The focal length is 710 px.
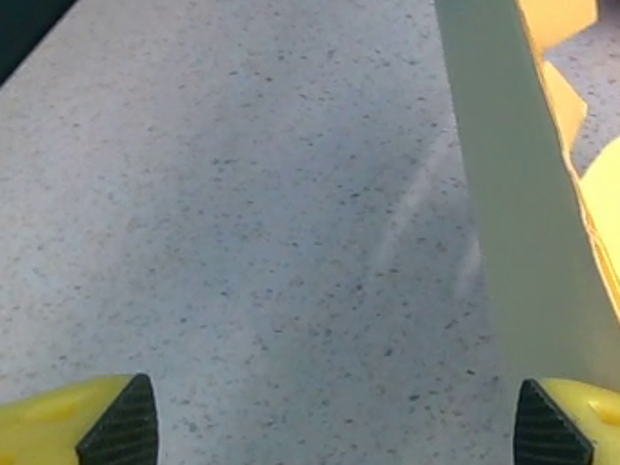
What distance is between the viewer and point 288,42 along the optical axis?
502mm

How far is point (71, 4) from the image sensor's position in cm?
63.0

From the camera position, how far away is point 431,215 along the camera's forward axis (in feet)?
1.28

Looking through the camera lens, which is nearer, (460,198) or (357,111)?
(460,198)

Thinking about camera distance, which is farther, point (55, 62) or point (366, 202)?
point (55, 62)

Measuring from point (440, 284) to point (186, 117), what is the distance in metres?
0.23

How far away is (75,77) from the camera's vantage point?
0.57m

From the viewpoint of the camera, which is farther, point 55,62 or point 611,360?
point 55,62

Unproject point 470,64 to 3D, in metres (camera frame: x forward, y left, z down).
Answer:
(0.145, -0.034, -0.035)

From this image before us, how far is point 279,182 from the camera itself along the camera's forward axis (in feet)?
1.45

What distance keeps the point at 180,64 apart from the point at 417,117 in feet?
0.66

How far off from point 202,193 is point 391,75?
144mm

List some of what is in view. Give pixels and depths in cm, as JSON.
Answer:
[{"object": "raised panel", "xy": [517, 211], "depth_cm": 12.5}]

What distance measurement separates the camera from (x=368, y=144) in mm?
431

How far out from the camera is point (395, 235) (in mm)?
393

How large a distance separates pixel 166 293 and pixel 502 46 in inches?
13.19

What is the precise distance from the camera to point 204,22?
548 millimetres

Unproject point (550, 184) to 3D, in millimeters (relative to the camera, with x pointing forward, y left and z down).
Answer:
(112, -38, -8)
